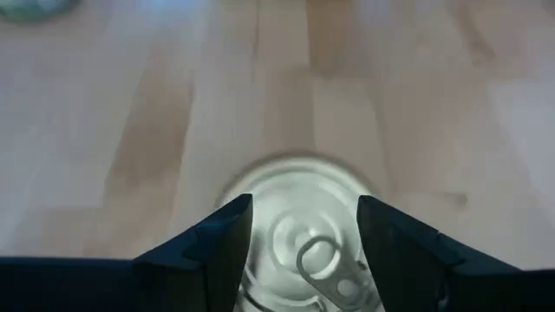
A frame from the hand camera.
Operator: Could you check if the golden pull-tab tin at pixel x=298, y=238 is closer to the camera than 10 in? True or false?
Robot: True.
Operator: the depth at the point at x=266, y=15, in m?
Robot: 0.264 m.
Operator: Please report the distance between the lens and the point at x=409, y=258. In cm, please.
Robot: 6.8 cm.
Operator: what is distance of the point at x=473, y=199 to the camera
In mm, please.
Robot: 176 mm.
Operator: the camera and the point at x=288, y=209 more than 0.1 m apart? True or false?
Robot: True.
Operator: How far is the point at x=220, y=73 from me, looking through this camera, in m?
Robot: 0.229 m.
